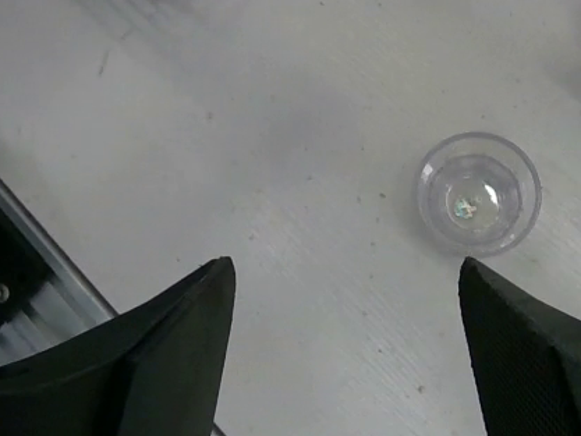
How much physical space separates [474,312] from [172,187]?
0.993 ft

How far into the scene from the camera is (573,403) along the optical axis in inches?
2.72

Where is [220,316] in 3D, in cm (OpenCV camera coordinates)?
(-1.6, 2.3, 13.4)

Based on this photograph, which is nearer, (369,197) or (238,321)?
(369,197)

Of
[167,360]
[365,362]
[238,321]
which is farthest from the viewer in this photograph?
[238,321]

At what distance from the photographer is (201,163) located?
1.280 feet

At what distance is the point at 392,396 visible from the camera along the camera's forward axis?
13.44 inches

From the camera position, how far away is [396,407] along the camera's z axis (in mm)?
340

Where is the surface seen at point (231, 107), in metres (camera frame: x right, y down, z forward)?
(-0.040, -0.077, 0.385)

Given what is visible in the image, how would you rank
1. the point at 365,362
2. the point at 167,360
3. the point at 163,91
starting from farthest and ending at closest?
the point at 163,91 > the point at 365,362 > the point at 167,360

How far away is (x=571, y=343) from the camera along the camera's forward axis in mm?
82

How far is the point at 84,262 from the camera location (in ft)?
1.36

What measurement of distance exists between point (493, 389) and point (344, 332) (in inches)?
9.74

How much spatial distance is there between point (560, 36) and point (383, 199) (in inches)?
5.92

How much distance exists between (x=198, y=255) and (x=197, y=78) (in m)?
0.12

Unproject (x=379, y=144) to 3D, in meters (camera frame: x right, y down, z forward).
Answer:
(0.058, -0.048, 0.352)

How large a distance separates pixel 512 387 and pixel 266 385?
0.29 metres

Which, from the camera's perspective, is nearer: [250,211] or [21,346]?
[250,211]

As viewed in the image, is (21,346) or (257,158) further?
(21,346)

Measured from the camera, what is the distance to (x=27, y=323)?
1.387 ft

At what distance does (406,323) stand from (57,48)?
33.2cm

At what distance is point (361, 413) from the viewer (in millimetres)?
347

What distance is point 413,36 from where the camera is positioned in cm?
34.8
